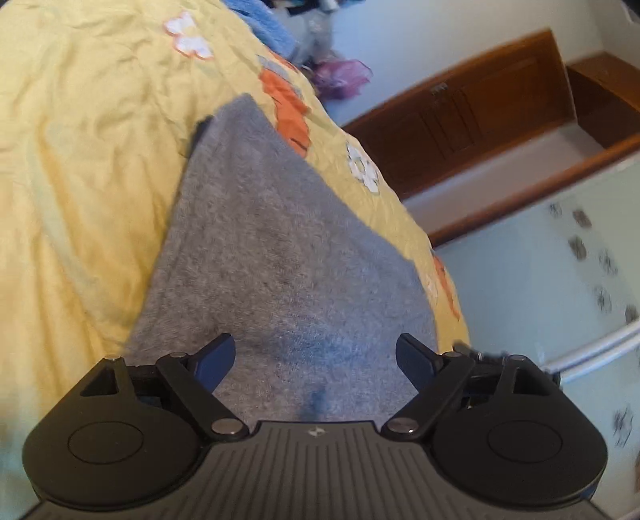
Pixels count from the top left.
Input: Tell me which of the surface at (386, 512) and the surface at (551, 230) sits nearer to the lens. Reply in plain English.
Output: The surface at (386, 512).
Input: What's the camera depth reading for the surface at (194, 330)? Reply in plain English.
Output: The camera is 131 millimeters from the surface at (194, 330).
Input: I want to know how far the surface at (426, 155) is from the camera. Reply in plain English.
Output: Depth: 2217 millimeters.
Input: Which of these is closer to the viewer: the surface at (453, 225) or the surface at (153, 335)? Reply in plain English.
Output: The surface at (153, 335) is nearer.
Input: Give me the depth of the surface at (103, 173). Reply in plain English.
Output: 120 millimeters from the camera.
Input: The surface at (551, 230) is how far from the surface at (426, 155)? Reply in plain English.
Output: Looks like 1403 millimeters.
